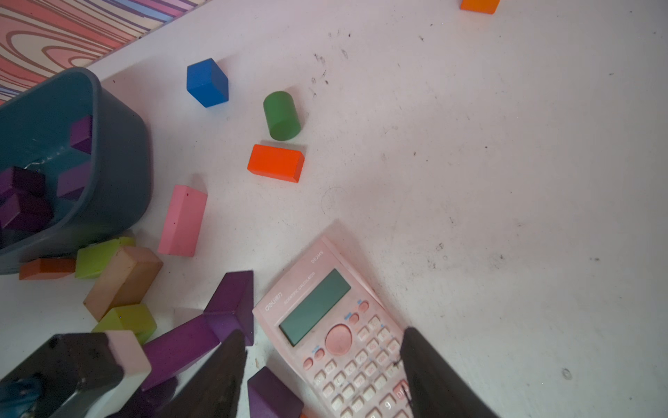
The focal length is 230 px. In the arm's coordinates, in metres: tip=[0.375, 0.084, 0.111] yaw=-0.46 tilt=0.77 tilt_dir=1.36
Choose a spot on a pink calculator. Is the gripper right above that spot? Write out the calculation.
Pink calculator: pixel (325, 321)
Where the gripper would land: (350, 314)
Gap right in the image ~ -0.019 m
Gap up in the image ~ -0.005 m
Image right, in the arm's axes = (cos(yaw), sin(yaw)) = (cos(-0.46), sin(-0.46)) = (0.896, -0.444)
Image up, in the arm's axes = (-sin(yaw), cos(yaw)) = (0.444, 0.896)
Move = gap right * image right + gap up * image up = -0.019 * (0.896, -0.444) + (-0.005) * (0.444, 0.896) = (-0.019, 0.004) m
New position = tip + move = (0.375, 0.084) + (-0.019, 0.004) = (0.356, 0.088) m
Distance to move = sqrt((-0.019)**2 + 0.004**2) = 0.019 m
Lined up (within 0.02 m)? 0.019 < 0.02, so yes
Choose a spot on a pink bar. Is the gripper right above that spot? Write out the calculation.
Pink bar: pixel (179, 231)
Where the gripper would land: (350, 314)
Gap right in the image ~ -0.156 m
Gap up in the image ~ 0.062 m
Image right, in the arm's axes = (cos(yaw), sin(yaw)) = (cos(-0.46), sin(-0.46)) = (0.896, -0.444)
Image up, in the arm's axes = (-sin(yaw), cos(yaw)) = (0.444, 0.896)
Move = gap right * image right + gap up * image up = -0.156 * (0.896, -0.444) + 0.062 * (0.444, 0.896) = (-0.112, 0.125) m
New position = tip + move = (0.375, 0.084) + (-0.112, 0.125) = (0.263, 0.209) m
Distance to move = sqrt((-0.112)**2 + 0.125**2) = 0.168 m
Lined up (within 0.02 m)? 0.168 >= 0.02, so no
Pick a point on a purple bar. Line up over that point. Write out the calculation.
Purple bar: pixel (179, 347)
Where the gripper would land: (350, 314)
Gap right in the image ~ -0.142 m
Gap up in the image ~ -0.028 m
Image right, in the arm's axes = (cos(yaw), sin(yaw)) = (cos(-0.46), sin(-0.46)) = (0.896, -0.444)
Image up, in the arm's axes = (-sin(yaw), cos(yaw)) = (0.444, 0.896)
Move = gap right * image right + gap up * image up = -0.142 * (0.896, -0.444) + (-0.028) * (0.444, 0.896) = (-0.140, 0.038) m
New position = tip + move = (0.375, 0.084) + (-0.140, 0.038) = (0.235, 0.122) m
Distance to move = sqrt((-0.140)**2 + 0.038**2) = 0.145 m
Lined up before moving (within 0.02 m)? 0.145 >= 0.02, so no
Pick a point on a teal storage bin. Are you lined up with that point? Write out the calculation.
Teal storage bin: pixel (112, 179)
Where the gripper would land: (350, 314)
Gap right in the image ~ -0.212 m
Gap up in the image ~ 0.105 m
Image right, in the arm's axes = (cos(yaw), sin(yaw)) = (cos(-0.46), sin(-0.46)) = (0.896, -0.444)
Image up, in the arm's axes = (-sin(yaw), cos(yaw)) = (0.444, 0.896)
Move = gap right * image right + gap up * image up = -0.212 * (0.896, -0.444) + 0.105 * (0.444, 0.896) = (-0.143, 0.188) m
New position = tip + move = (0.375, 0.084) + (-0.143, 0.188) = (0.232, 0.272) m
Distance to move = sqrt((-0.143)**2 + 0.188**2) = 0.236 m
Lined up (within 0.02 m)? 0.236 >= 0.02, so no
